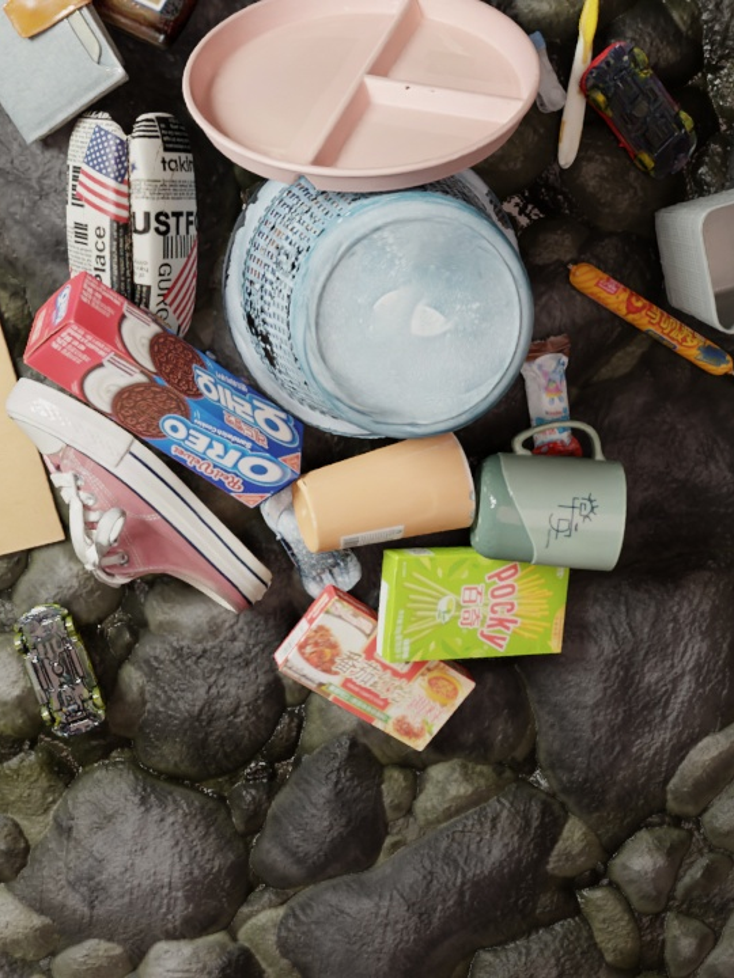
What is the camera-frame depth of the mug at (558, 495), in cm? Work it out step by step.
Opposite edges: (476, 497), (627, 497)
Actual span across the view ≈ 11.4 cm
Span in pixels = 627 − 476 = 151 px
Focal length ≈ 1250 px
Distance = focal length × actual span / span in pixels = 1250 × 11.4 / 151 = 94.4 cm
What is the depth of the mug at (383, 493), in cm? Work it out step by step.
Opposite edges: (294, 509), (473, 477)
Actual span across the view ≈ 13.5 cm
Span in pixels = √((473 − 294)² + (509 − 477)²) = 182 px
Distance = focal length × actual span / span in pixels = 1250 × 13.5 / 182 = 92.7 cm
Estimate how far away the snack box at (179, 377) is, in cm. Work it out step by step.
Opposite edges: (38, 309), (297, 479)
Actual span across the view ≈ 21.8 cm
Span in pixels = √((297 − 38)² + (479 − 309)²) = 310 px
Distance = focal length × actual span / span in pixels = 1250 × 21.8 / 310 = 87.9 cm
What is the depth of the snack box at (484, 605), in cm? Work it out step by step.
Opposite edges: (379, 603), (566, 603)
Actual span across the view ≈ 14.7 cm
Span in pixels = 566 − 379 = 187 px
Distance = focal length × actual span / span in pixels = 1250 × 14.7 / 187 = 98.3 cm
